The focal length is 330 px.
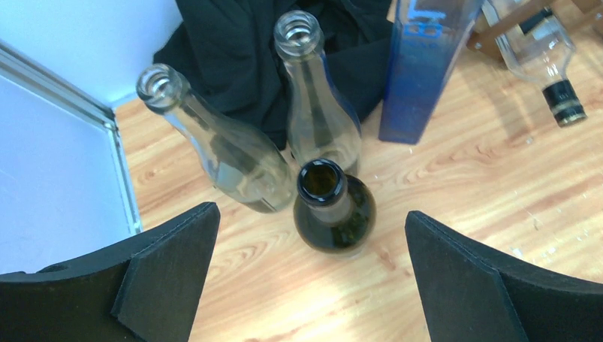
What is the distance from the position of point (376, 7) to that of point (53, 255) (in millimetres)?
587

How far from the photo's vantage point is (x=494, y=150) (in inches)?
17.83

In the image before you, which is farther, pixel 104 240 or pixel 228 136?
pixel 104 240

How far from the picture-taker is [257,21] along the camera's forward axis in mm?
439

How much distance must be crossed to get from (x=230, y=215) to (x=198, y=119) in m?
0.276

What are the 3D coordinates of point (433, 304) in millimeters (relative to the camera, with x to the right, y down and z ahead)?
(46, 47, 111)

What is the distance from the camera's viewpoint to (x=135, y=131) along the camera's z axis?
565 mm

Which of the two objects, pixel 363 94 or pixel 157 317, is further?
pixel 363 94

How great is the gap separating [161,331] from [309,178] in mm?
109

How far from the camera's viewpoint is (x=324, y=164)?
0.606ft

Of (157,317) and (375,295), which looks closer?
(157,317)

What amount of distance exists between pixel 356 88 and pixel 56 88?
1.498 ft

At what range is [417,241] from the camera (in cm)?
12.9

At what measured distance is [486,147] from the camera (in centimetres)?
45.6

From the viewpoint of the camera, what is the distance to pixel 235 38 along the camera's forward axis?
1.348 feet

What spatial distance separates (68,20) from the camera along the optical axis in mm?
441

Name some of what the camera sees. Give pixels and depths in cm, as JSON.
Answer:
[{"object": "black cloth", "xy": [243, 40], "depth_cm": 41.4}, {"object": "upright dark green bottle", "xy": [335, 206], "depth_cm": 19.8}, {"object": "square blue bottle", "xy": [427, 63], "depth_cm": 28.9}]

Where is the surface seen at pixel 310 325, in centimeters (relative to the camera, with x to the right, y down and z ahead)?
(1.2, 20.6, 43.0)
